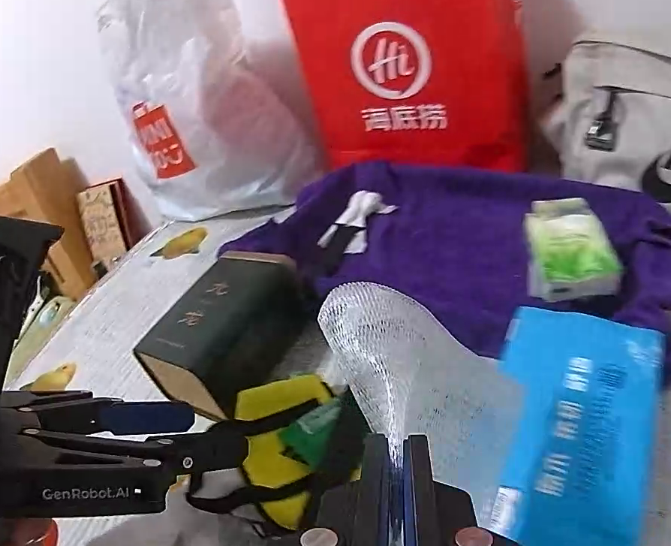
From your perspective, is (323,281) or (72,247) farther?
(72,247)

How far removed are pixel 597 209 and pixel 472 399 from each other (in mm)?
340

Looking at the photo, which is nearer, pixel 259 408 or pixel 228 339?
pixel 259 408

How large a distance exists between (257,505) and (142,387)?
19.6 cm

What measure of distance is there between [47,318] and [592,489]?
125.3 cm

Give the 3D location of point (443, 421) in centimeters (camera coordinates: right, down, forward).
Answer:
(2.9, 4.0, 11.7)

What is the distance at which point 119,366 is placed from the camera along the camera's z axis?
0.41m

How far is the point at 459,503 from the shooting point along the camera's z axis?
0.276ft

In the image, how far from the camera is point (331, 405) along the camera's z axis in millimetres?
277

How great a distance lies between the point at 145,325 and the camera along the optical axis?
0.45 m

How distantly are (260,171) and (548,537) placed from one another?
48.8 centimetres

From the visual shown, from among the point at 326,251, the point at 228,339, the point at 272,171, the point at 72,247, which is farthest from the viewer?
the point at 72,247

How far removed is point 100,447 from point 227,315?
0.515 feet

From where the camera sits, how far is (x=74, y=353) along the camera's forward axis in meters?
0.45

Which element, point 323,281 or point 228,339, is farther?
point 323,281

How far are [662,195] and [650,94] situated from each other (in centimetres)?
9.6

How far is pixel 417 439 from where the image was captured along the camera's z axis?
107mm

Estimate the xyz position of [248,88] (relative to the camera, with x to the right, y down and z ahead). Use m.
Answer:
(-0.107, -0.217, 0.510)

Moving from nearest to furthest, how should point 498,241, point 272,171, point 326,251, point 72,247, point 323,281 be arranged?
point 323,281
point 498,241
point 326,251
point 272,171
point 72,247

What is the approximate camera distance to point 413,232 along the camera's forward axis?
444mm

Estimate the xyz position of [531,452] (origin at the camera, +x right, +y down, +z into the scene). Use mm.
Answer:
(83, 76, 174)

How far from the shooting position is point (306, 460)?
24.7cm

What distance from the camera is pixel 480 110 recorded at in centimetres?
42.3
